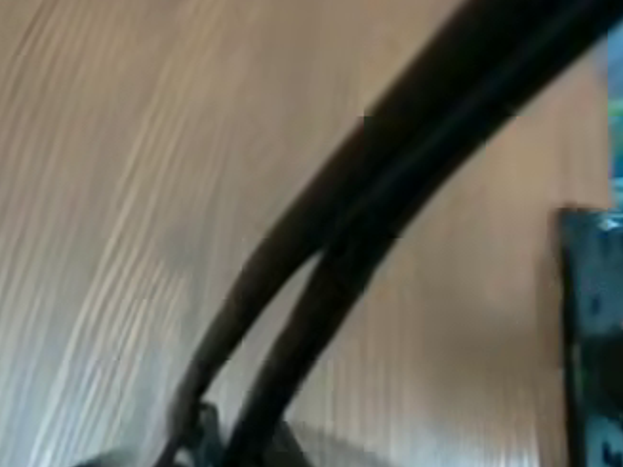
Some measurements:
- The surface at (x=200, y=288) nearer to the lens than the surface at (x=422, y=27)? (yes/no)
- yes
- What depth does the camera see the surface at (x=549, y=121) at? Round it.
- Around 62 centimeters.
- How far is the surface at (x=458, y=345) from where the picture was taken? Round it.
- I'd say 49 centimeters.
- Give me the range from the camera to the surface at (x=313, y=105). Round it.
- Roughly 55 centimeters from the viewpoint.
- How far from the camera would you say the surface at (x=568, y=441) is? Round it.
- That's 48 centimeters.
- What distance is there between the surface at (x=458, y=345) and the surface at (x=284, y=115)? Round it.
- approx 24 centimeters
